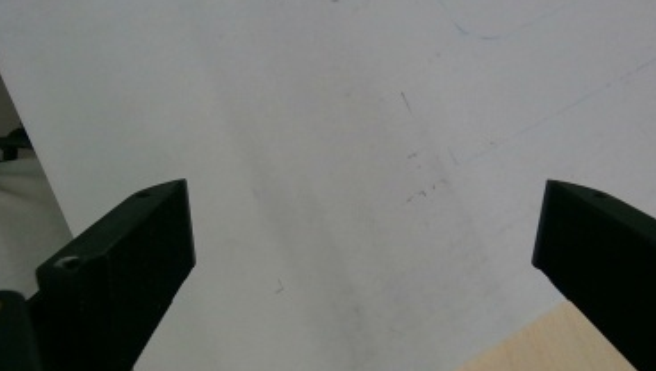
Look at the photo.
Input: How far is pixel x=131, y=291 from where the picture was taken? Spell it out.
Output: seventy-one millimetres
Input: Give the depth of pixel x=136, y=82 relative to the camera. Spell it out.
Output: two hundred fifty-five millimetres
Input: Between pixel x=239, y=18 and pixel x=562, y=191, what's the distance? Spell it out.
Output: two hundred forty-five millimetres
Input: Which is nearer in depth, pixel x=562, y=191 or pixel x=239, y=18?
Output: pixel x=562, y=191
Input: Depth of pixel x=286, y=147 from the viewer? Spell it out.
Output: two hundred sixty-four millimetres
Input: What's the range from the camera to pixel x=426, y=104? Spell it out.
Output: two hundred eighty-one millimetres
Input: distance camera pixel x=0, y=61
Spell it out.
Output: two hundred forty-five millimetres
